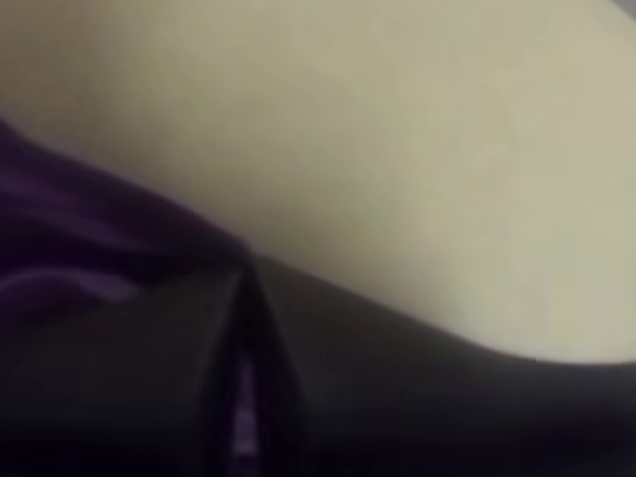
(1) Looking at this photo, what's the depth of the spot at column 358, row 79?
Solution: Roughly 16.6 centimeters from the viewpoint.
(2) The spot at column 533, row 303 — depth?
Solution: The depth is 17.3 centimeters.
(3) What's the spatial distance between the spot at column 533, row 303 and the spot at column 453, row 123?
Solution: Around 5.8 centimeters, point to point.
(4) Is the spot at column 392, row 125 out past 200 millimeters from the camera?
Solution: no
